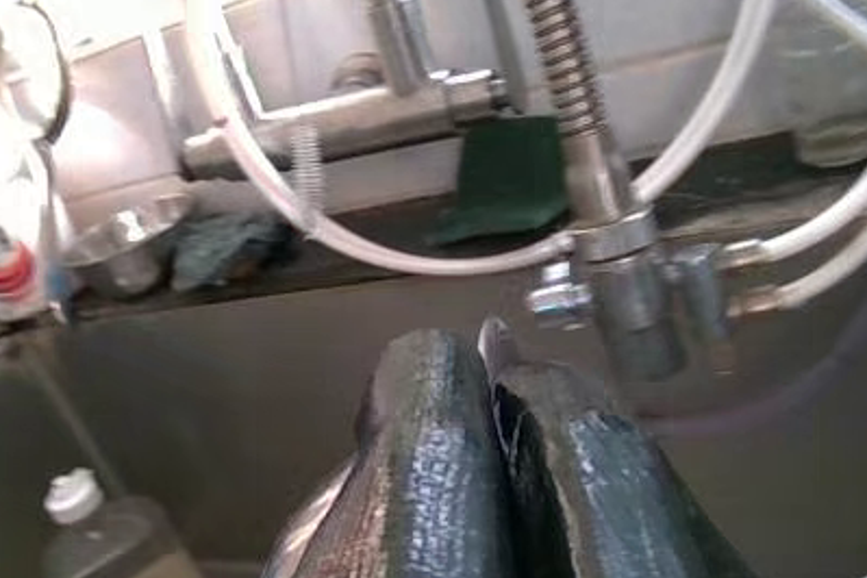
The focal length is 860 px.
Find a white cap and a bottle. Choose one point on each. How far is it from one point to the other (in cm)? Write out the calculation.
White cap: at (74, 498), depth ≈ 49.0 cm
Bottle: at (122, 574), depth ≈ 51.0 cm
Difference in the image plane ≈ 5.2 cm
Depth difference = 51.0 - 49.0 = 2.0 cm
Distance = √(difference in the image plane² + depth difference²) = √(5.2² + 2.0²) = 5.6 cm
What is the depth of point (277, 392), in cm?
51.3
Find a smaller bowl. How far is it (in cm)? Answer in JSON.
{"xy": [122, 250], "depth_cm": 51.0}
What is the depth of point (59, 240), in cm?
54.0
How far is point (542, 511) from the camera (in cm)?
6.7
